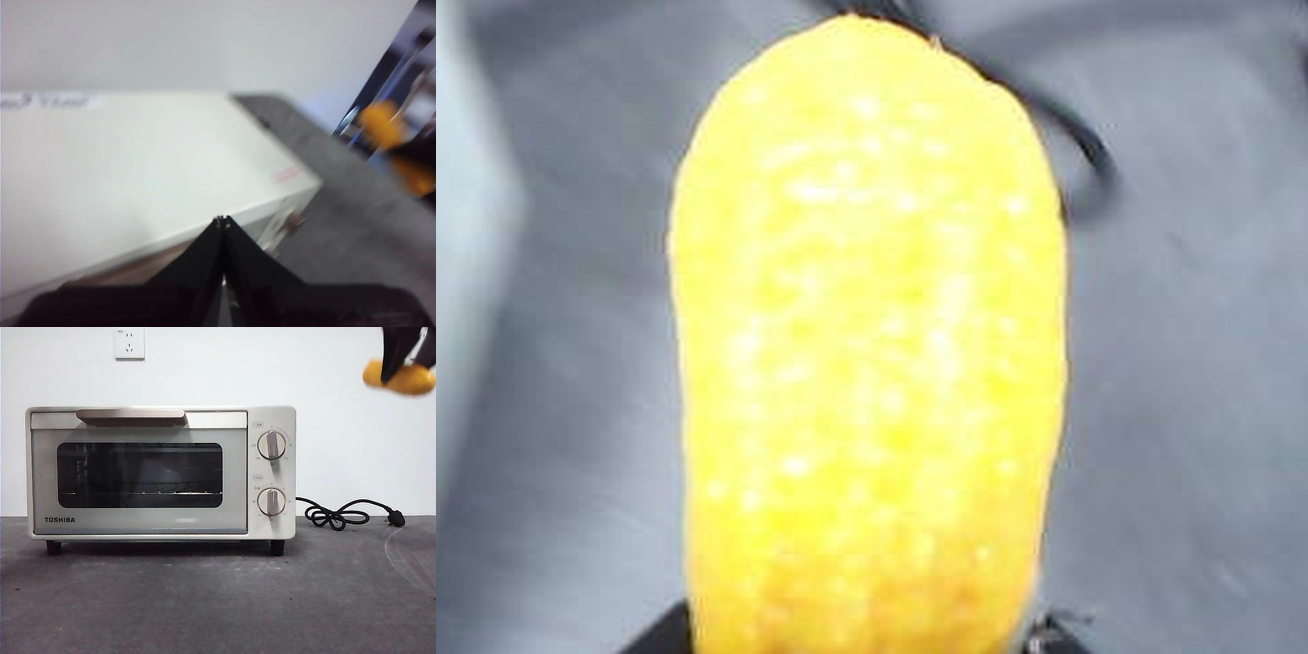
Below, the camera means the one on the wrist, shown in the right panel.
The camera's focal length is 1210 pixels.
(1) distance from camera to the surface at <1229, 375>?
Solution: 43.0 centimetres
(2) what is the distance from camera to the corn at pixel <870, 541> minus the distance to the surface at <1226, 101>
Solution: -39.9 centimetres
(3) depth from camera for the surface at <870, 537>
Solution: 10.1 centimetres
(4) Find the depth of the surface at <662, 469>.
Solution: 40.1 centimetres
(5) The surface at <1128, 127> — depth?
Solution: 49.0 centimetres
